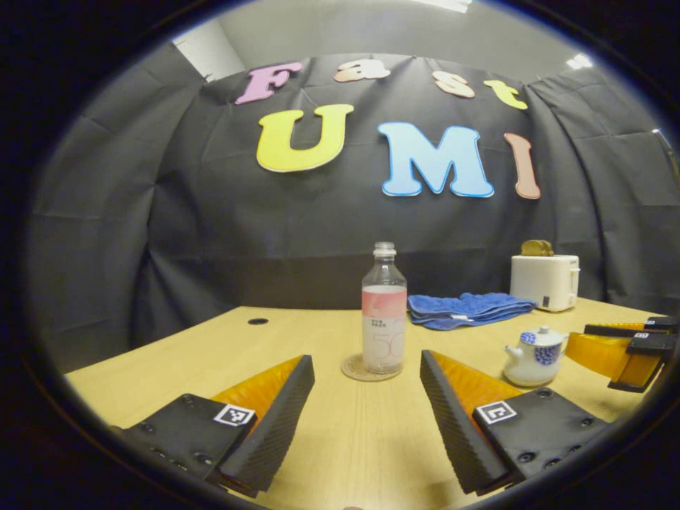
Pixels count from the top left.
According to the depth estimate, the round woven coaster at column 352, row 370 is 0.316 m from the camera.
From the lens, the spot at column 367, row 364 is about 0.307 m away.
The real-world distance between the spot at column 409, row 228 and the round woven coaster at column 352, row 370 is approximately 0.523 m.
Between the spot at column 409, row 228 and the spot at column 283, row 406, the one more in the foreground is the spot at column 283, row 406.
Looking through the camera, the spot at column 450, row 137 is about 0.656 m away.
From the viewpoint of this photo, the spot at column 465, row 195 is 0.659 m away.
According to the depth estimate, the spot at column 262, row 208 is 0.722 m from the camera.
